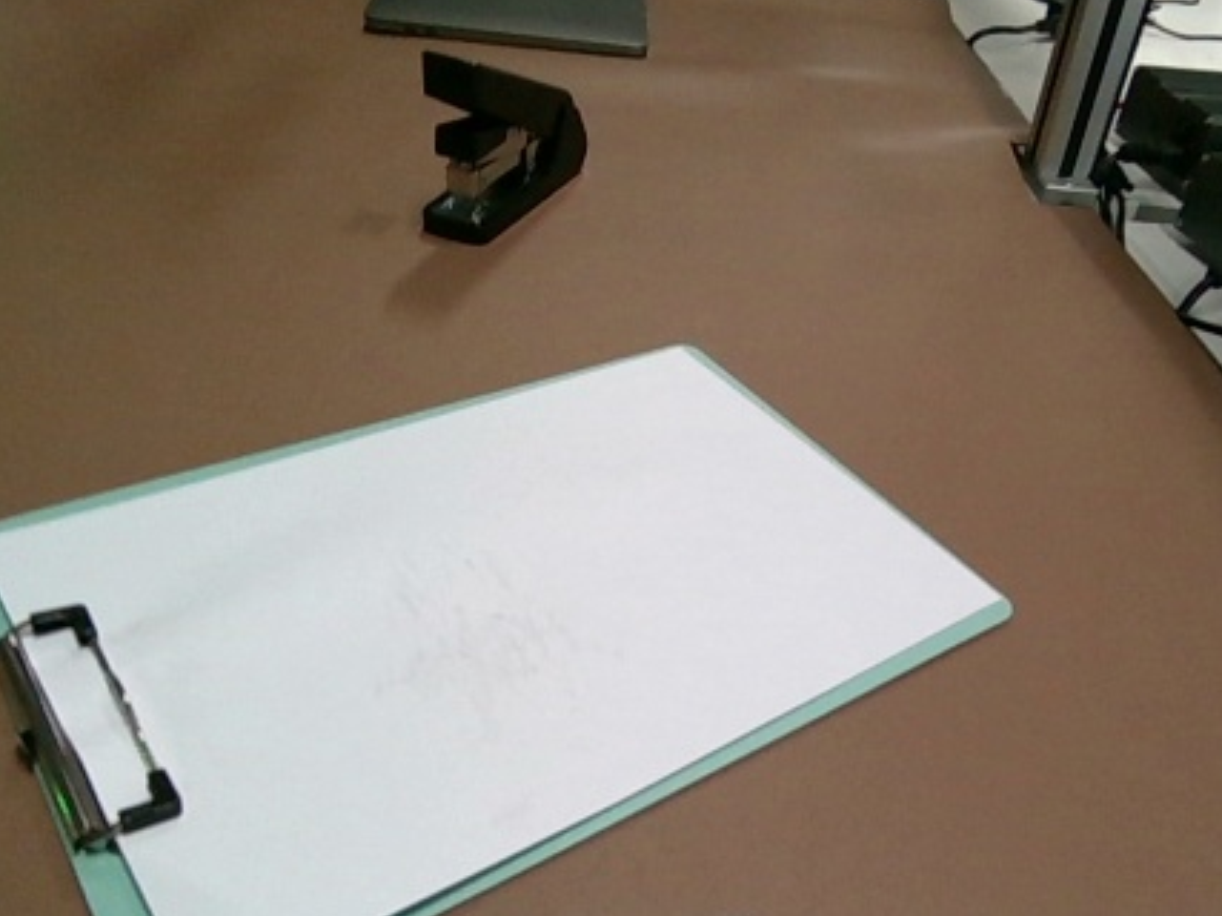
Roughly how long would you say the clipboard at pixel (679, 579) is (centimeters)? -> about 31.1 cm
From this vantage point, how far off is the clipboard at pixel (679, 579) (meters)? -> about 0.411 m
